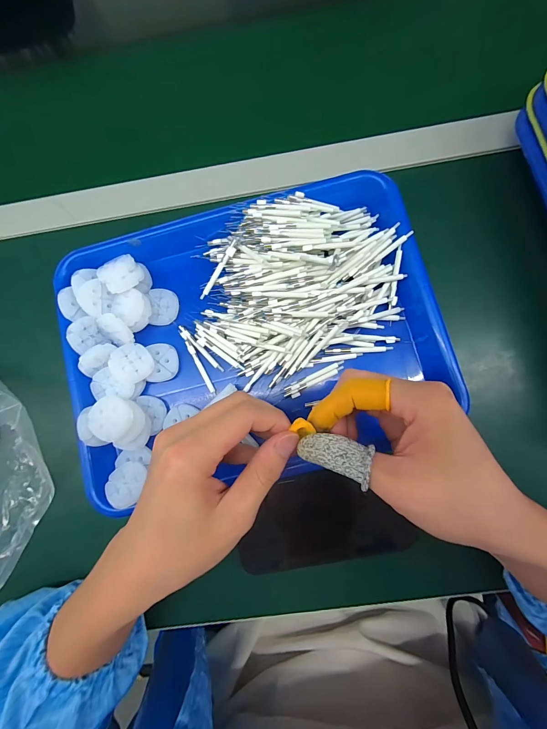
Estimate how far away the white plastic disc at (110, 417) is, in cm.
25.1
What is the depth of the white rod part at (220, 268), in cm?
26.7
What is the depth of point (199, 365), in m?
0.275
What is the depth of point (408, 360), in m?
0.251
